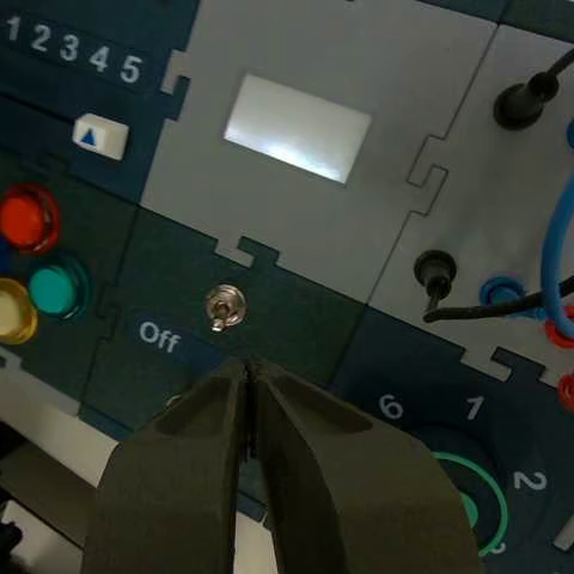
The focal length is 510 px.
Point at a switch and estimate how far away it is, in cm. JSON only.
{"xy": [225, 306], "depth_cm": 20.6}
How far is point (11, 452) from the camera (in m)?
0.537
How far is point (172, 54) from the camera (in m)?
0.195
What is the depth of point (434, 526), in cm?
6.9
